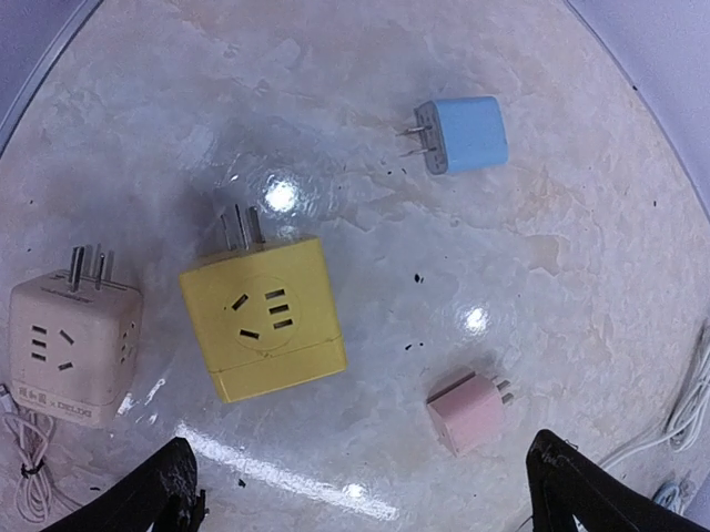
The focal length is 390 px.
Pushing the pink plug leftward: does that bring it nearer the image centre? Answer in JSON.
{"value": "yes"}

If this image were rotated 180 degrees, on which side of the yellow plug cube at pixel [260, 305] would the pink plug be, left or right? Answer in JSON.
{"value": "left"}

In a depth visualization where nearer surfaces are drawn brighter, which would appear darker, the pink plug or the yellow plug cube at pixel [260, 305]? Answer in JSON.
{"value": "the pink plug"}

